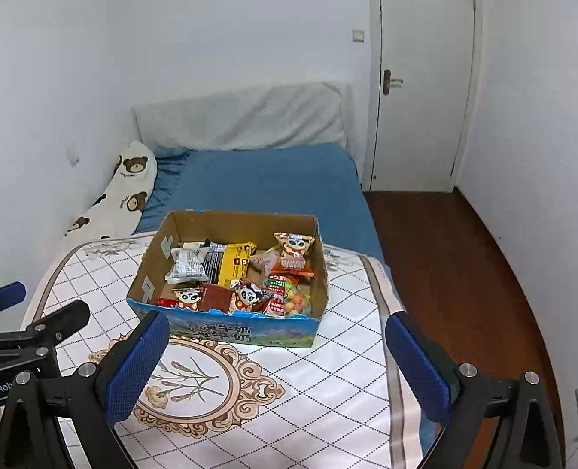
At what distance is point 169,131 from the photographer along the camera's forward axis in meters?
1.719

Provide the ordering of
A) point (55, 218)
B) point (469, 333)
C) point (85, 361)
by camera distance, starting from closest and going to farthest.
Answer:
1. point (85, 361)
2. point (55, 218)
3. point (469, 333)

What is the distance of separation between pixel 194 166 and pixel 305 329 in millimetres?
1530

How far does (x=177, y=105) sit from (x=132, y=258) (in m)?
1.487

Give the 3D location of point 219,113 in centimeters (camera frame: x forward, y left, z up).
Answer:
(166.9, 47.7, 84.9)

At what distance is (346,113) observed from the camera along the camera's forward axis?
1.750 metres

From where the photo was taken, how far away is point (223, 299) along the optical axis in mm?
485

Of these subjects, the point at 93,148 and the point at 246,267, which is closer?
the point at 246,267

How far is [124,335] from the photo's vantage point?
44.6cm

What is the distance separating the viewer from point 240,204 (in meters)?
1.354

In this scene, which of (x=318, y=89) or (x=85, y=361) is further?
(x=318, y=89)

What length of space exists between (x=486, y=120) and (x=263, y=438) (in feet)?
7.614

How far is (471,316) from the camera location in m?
1.268

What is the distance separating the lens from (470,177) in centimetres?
188.1

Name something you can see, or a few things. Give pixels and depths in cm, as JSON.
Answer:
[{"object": "open cardboard box", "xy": [323, 285], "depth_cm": 45.9}, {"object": "yellow packet", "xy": [238, 268], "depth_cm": 54.8}]

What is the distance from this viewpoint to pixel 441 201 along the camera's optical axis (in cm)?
207.5

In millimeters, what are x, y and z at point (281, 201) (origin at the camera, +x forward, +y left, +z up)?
(1354, 36, 172)

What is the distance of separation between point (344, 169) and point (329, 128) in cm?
39.9
